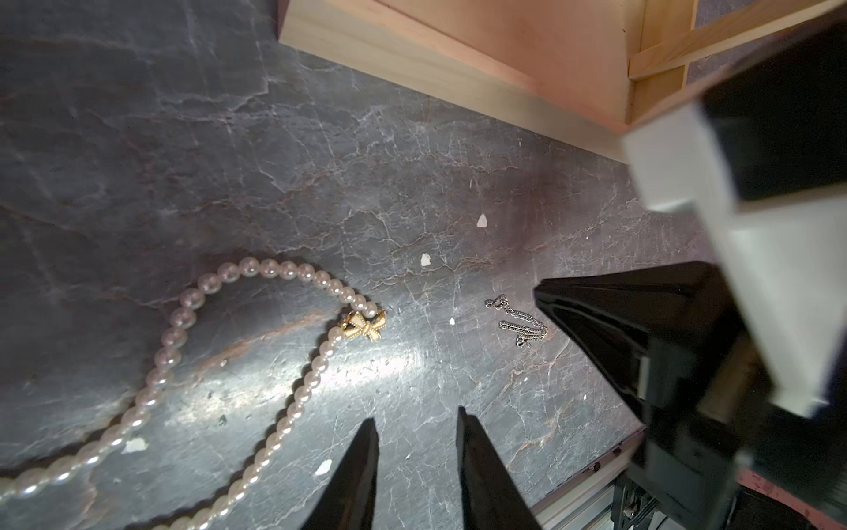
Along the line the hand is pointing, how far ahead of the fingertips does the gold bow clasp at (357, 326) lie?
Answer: About 57 mm along the axis.
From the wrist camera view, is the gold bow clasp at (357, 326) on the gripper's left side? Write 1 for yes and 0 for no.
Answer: 1
